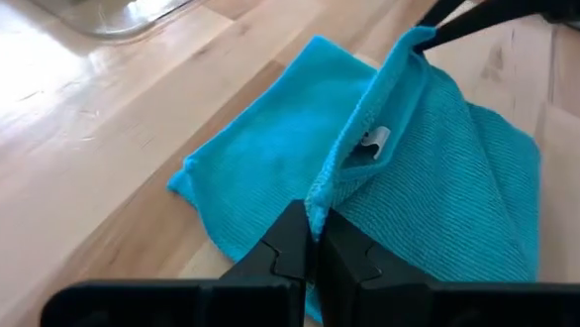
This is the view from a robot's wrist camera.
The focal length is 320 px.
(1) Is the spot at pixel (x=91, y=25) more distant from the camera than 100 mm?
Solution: yes
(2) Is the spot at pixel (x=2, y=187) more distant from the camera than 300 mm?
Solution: no
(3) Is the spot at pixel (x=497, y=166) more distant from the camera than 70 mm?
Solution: yes
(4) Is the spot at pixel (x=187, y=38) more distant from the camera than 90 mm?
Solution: yes
